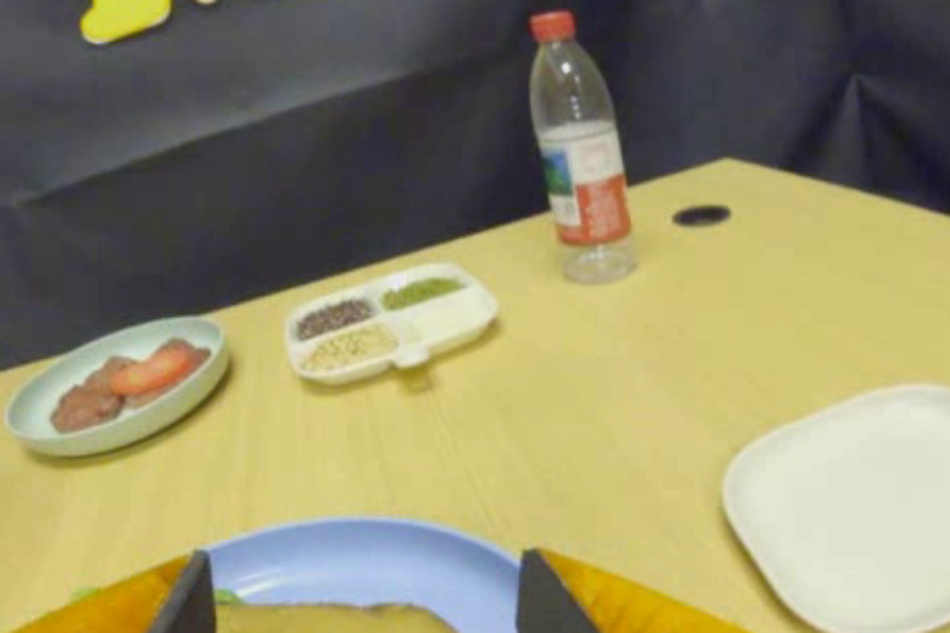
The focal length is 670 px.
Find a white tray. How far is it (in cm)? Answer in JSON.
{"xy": [440, 322], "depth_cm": 50.9}
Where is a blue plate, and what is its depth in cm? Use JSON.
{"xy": [339, 561], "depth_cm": 26.7}
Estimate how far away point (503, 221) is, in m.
0.87
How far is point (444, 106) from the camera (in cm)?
81.4
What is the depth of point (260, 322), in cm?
64.2
